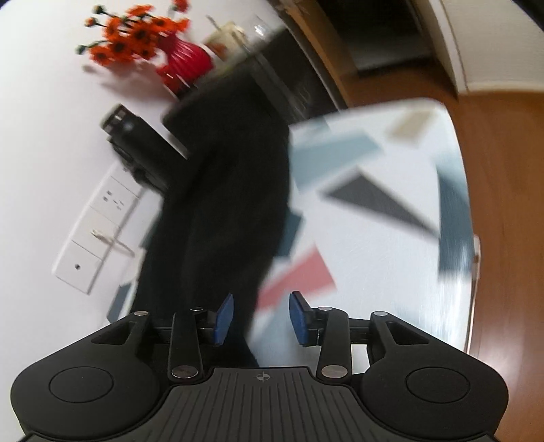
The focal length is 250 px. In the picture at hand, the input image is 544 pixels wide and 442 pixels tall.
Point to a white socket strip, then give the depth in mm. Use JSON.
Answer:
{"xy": [99, 231], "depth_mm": 509}

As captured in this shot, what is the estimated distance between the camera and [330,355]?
0.064m

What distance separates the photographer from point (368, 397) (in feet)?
0.147

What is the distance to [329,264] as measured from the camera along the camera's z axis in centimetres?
23.9

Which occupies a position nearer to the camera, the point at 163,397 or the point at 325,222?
the point at 163,397

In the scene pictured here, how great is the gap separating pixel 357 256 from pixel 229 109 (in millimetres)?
403

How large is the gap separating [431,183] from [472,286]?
11.4cm

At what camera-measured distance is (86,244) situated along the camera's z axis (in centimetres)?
49.4

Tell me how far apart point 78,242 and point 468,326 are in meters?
0.669

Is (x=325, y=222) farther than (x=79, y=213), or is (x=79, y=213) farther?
(x=79, y=213)

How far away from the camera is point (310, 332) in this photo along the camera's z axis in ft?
0.313

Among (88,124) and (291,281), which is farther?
(88,124)

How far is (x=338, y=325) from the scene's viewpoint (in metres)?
0.083

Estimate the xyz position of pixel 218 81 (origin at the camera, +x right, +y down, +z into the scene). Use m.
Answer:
(-0.078, -0.296, 0.426)

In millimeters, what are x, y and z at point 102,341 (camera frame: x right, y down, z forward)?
(-51, 35, 67)

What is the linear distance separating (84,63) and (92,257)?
49.8 centimetres

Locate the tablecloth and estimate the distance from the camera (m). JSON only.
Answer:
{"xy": [374, 245], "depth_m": 0.219}

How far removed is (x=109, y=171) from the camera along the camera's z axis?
505 mm

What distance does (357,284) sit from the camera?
0.210 m
